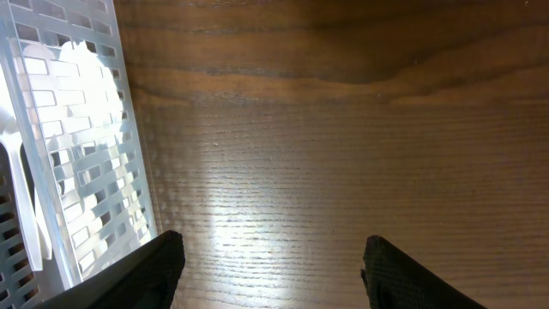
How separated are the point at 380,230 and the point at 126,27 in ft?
0.756

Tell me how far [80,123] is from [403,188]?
0.210 metres

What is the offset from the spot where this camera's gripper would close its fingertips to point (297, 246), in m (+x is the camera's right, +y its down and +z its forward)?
(0.020, 0.037, 0.120)

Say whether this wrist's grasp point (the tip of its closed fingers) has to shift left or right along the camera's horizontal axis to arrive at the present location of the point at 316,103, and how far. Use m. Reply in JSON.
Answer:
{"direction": "right", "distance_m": 0.030}

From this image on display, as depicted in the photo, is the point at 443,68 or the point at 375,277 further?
the point at 443,68

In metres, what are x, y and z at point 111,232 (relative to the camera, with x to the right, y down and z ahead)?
(-0.099, 0.049, 0.171)

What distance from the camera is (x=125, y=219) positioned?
0.189 metres

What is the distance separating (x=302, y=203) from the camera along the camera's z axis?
20.7 cm

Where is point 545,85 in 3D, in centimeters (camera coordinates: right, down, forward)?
(17.3, -4.3, 17.5)

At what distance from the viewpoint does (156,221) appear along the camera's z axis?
8.69 inches

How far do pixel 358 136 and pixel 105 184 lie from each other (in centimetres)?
16.7

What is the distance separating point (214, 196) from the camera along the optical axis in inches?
8.31

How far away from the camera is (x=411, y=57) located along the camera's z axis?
177 millimetres

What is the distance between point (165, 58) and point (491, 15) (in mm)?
208

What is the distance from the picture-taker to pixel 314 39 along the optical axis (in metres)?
0.180

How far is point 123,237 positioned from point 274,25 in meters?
0.172

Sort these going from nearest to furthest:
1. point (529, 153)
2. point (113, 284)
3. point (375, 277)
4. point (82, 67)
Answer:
point (113, 284), point (375, 277), point (82, 67), point (529, 153)

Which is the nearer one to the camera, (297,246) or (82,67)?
(82,67)

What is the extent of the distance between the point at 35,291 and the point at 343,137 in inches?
10.94

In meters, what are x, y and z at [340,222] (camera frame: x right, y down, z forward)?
(0.051, 0.052, 0.208)

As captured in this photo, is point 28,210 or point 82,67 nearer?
point 82,67

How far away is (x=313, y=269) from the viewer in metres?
0.218

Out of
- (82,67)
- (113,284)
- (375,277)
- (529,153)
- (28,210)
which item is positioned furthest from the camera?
(28,210)

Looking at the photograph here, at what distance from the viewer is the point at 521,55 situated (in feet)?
0.563

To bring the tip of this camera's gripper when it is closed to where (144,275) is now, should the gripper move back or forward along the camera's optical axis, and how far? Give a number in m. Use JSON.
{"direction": "back", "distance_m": 0.023}

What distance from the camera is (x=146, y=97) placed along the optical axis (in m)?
0.198

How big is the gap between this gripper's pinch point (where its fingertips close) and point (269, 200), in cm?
11.4
